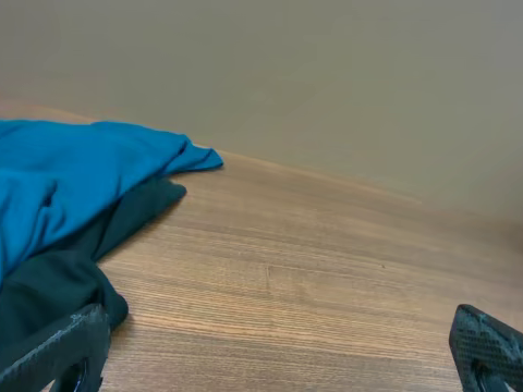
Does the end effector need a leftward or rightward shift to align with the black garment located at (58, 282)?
Left.
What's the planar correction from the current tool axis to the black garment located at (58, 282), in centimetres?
15.9 cm to the left, 9.2 cm down.
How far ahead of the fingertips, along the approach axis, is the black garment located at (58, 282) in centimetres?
12.5 cm.
